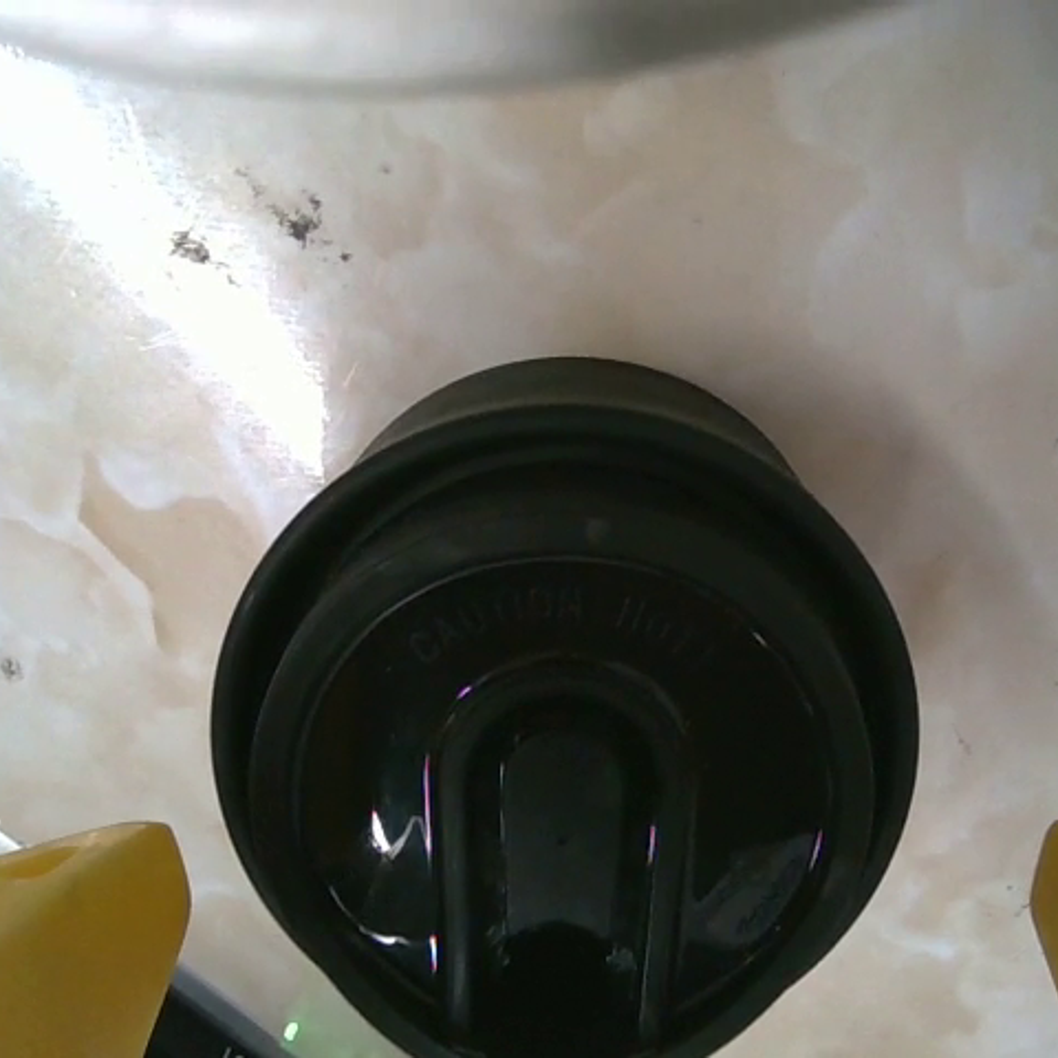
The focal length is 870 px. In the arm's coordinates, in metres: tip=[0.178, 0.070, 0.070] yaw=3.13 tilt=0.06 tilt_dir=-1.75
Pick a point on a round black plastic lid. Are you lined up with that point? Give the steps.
Round black plastic lid: pixel (569, 732)
Spot straight below the gripper: (611, 840)
Gap right in the image: about -0.005 m
Gap up in the image: about 0.013 m
Image right, in the arm's axes = (cos(yaw), sin(yaw)) = (cos(3.13), sin(3.13)) = (-1.000, 0.012)
Image up, in the arm's axes = (-sin(yaw), cos(yaw)) = (-0.012, -1.000)
Move = gap right * image right + gap up * image up = -0.005 * (-1.000, 0.012) + 0.013 * (-0.012, -1.000) = (0.005, -0.013) m
Target = tip + move = (0.178, 0.070) + (0.005, -0.013) = (0.183, 0.057) m
Length of the move = sqrt(0.005^2 + (-0.013)^2) = 0.014 m
Lined up (within 0.02 m)? 0.014 < 0.02, so yes
